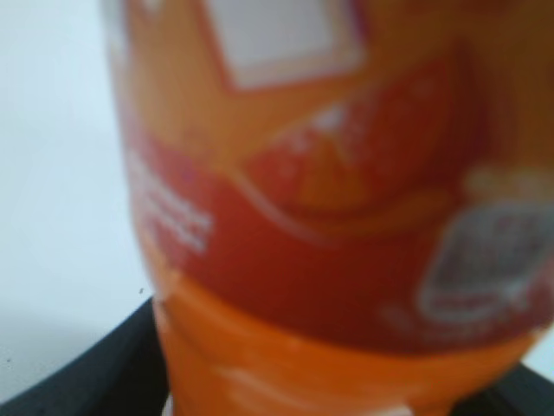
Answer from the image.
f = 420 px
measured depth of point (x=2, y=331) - 15cm
